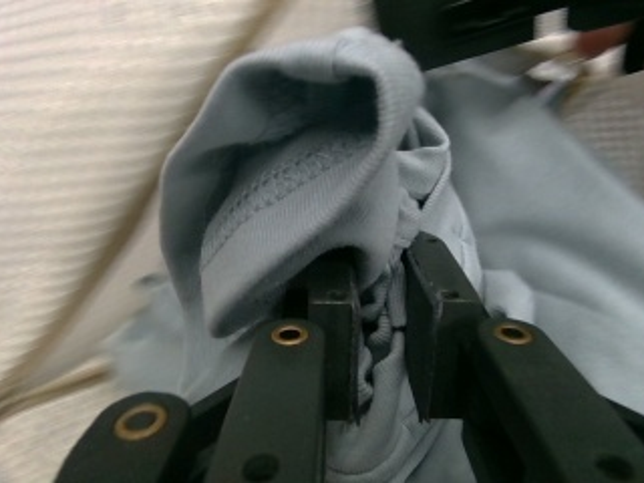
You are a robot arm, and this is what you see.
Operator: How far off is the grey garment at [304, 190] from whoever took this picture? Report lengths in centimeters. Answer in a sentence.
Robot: Seen from the camera, the grey garment at [304, 190] lies at a depth of 9.1 cm.
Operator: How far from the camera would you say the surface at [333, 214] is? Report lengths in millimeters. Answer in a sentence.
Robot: The distance between the lens and the surface at [333, 214] is 87 mm.
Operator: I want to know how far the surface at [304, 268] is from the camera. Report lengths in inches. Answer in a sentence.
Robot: The distance from the camera to the surface at [304, 268] is 3.7 in.
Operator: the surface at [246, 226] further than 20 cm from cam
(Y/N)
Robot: N
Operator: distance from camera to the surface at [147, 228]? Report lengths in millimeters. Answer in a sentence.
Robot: In this image, the depth of the surface at [147, 228] is roughly 171 mm.
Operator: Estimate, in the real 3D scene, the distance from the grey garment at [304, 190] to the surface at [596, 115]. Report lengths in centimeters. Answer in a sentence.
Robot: Measured in 3D, the distance from the grey garment at [304, 190] to the surface at [596, 115] is 15.5 cm.
